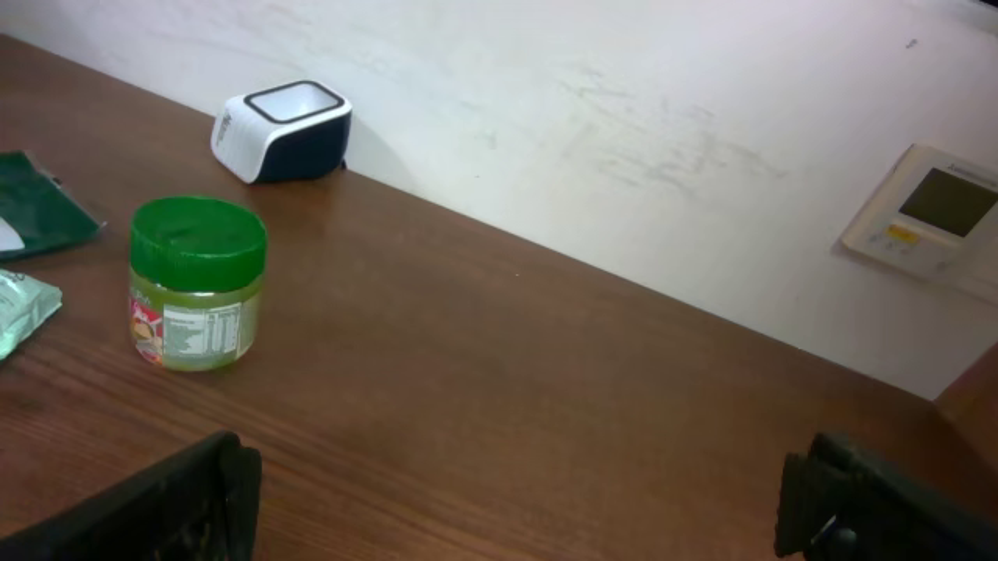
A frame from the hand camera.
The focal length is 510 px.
[request] If this photo were flipped left to right, which half would the jar appear in, right or left?
a. right
b. left
[reply] a
[request] Is pulling the green packet at (28,296) to the right in the photo a way to move it away from the jar?
a. yes
b. no
[reply] b
